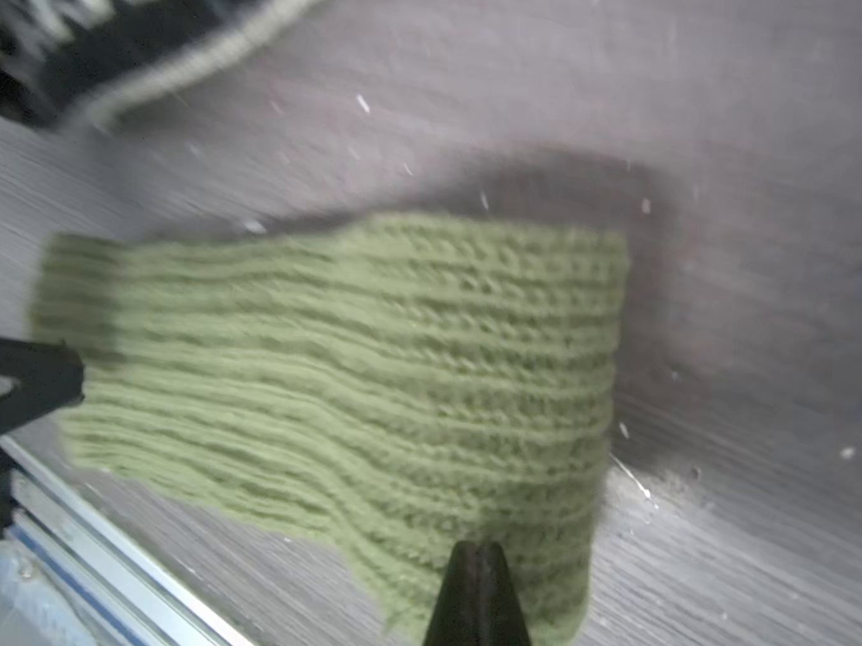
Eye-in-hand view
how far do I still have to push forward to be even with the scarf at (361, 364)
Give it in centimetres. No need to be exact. 3 centimetres
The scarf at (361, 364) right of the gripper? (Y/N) N
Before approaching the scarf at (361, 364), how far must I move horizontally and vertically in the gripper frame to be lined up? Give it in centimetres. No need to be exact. left 4 centimetres, then up 3 centimetres
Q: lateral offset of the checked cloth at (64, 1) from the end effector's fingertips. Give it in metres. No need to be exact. left 0.13 metres
